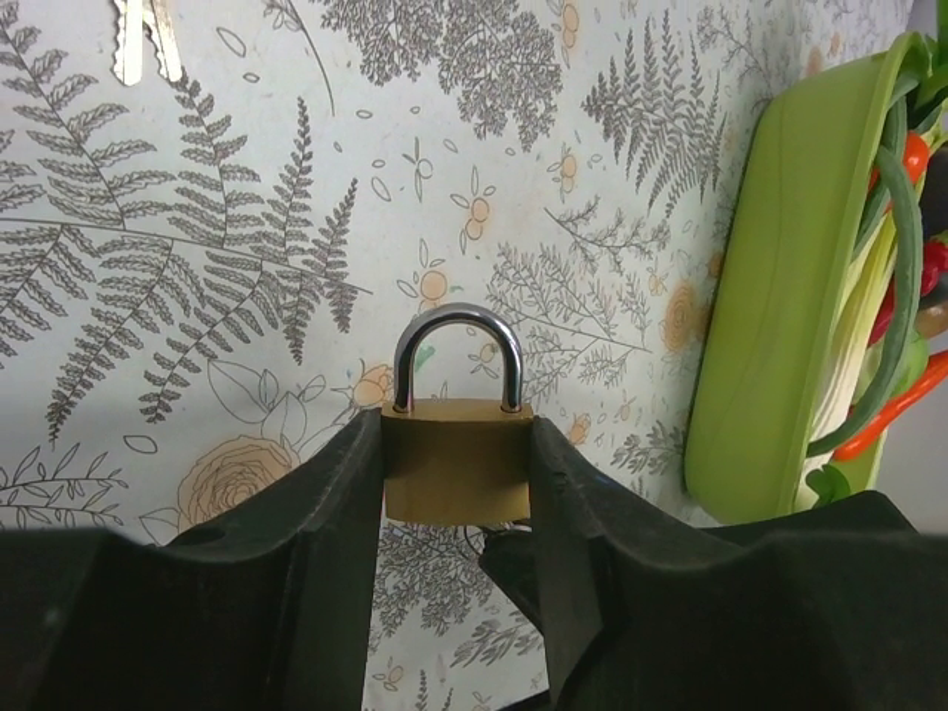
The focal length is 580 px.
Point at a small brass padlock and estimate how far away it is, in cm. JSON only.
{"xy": [455, 452], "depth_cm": 13.2}
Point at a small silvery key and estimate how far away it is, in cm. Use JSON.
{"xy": [129, 48], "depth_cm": 13.5}
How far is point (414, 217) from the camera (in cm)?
20.4
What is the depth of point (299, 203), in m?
0.173
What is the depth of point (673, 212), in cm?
33.7
